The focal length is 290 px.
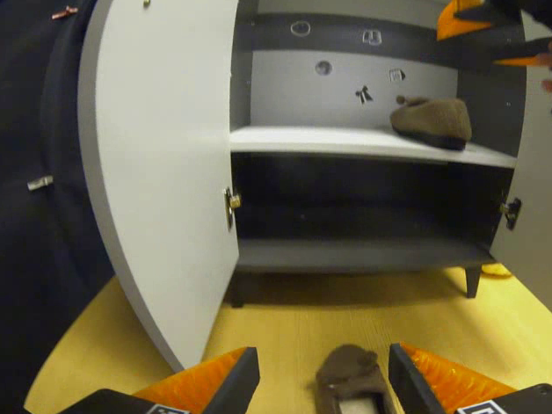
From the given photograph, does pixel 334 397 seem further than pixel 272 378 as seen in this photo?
No

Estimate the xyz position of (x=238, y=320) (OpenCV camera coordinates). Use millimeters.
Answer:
(-70, 219, 446)

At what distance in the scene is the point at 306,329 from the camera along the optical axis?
416 millimetres

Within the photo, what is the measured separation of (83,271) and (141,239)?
90.1cm

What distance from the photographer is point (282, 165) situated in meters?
0.621

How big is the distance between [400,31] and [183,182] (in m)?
0.635

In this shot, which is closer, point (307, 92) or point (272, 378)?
point (272, 378)

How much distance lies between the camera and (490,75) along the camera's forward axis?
0.380m

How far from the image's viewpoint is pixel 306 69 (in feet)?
1.845

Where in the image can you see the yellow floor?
(287,321)

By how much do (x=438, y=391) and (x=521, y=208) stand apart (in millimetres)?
402

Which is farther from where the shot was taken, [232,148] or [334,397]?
[232,148]

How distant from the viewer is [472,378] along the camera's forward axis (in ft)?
0.241

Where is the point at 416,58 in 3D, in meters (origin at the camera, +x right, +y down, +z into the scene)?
(0.313, -0.410, 0.520)

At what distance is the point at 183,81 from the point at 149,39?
0.068 m

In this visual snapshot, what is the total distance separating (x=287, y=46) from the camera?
1.776ft

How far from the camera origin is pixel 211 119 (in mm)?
290

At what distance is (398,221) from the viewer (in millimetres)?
530
